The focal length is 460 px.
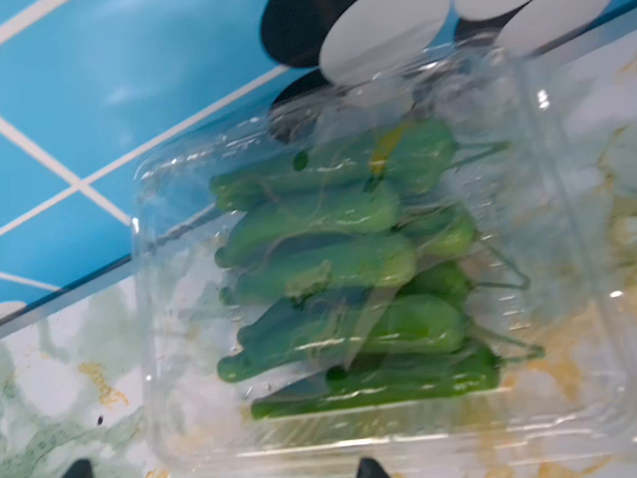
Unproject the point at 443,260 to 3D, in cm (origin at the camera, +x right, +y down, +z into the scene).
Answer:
(4.7, 0.8, 20.6)

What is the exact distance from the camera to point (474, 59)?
0.247 meters

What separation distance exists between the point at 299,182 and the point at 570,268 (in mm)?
115

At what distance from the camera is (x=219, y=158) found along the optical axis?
0.218 meters

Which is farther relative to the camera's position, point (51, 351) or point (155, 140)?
point (51, 351)

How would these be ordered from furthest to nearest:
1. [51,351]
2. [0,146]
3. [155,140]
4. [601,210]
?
1. [51,351]
2. [601,210]
3. [155,140]
4. [0,146]

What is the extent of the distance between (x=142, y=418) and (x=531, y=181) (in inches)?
8.63

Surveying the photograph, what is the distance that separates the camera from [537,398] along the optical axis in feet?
0.703

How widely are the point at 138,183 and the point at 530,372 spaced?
0.192 m

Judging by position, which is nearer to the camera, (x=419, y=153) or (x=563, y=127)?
(x=419, y=153)

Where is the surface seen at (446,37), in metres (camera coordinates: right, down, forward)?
(0.054, -0.085, 0.225)

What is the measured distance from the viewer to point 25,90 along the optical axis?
0.484 feet

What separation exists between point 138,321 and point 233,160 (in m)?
0.108

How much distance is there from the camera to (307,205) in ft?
0.650

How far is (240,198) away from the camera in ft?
0.677

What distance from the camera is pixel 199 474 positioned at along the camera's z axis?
229 mm

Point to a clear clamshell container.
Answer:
(169, 320)

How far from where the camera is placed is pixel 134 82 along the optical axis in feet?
0.555
